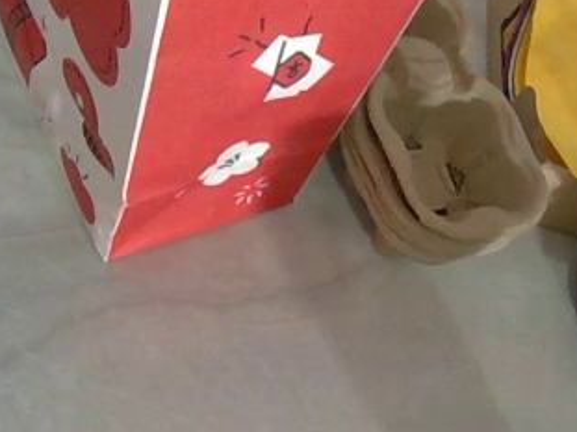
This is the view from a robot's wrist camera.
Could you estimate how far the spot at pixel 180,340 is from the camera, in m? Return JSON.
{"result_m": 0.358}
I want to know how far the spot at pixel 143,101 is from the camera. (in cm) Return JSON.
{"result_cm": 26.6}
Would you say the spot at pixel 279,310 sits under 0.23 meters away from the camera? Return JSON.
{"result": false}
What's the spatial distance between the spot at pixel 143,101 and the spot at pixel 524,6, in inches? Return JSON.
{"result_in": 13.4}
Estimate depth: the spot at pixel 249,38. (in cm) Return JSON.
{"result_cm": 26.4}
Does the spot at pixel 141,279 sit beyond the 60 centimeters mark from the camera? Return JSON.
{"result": false}
